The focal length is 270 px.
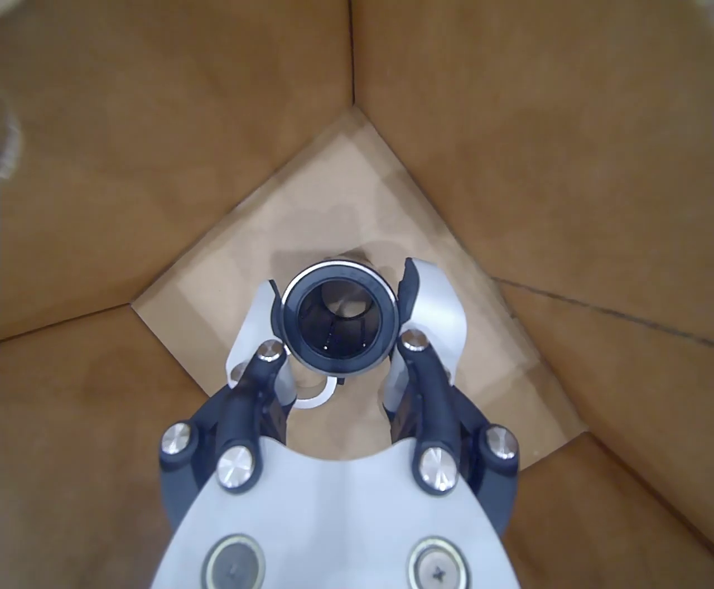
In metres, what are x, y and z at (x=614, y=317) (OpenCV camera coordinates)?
(0.091, 0.011, 0.083)

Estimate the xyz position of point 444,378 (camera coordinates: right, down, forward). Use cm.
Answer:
(2.8, 2.7, 7.5)

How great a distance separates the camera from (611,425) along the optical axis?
0.140 metres

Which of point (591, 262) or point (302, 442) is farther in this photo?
point (302, 442)

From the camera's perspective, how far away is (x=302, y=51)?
95mm

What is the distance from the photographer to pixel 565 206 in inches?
2.78

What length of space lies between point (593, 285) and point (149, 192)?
171mm

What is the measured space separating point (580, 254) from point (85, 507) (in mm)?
224

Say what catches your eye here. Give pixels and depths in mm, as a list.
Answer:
- bare box floor (346, 185): 170 mm

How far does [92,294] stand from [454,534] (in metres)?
0.197

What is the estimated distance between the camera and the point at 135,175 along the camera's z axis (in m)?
0.094

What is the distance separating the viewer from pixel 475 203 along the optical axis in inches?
4.66

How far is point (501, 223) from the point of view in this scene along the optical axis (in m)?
0.110

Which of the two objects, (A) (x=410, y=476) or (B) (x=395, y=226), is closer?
(A) (x=410, y=476)

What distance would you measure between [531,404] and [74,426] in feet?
0.930

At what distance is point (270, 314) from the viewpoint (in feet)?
0.335

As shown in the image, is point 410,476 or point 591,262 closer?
point 410,476

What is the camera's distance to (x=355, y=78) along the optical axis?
13.5 centimetres
